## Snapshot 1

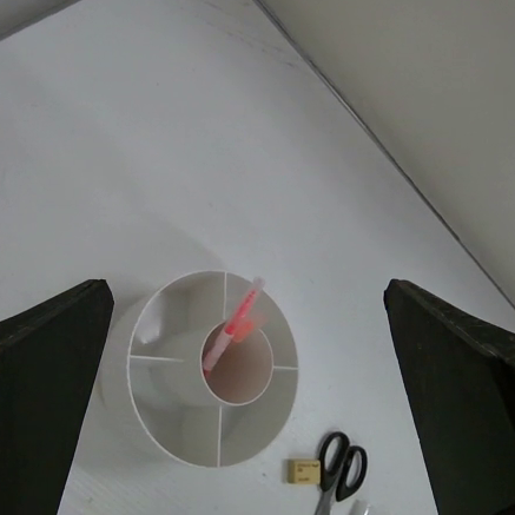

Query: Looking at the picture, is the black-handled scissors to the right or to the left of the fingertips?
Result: right
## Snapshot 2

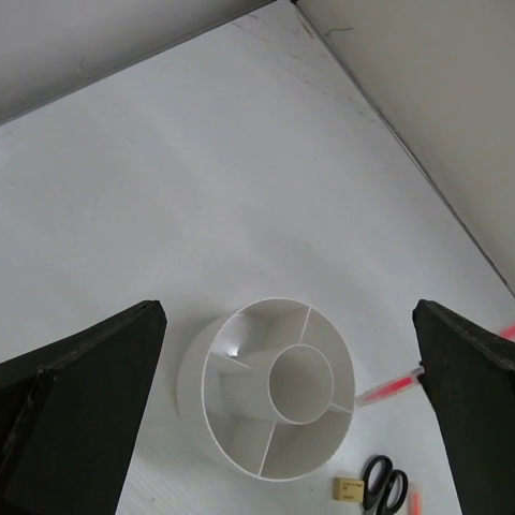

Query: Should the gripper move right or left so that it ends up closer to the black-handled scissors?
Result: right
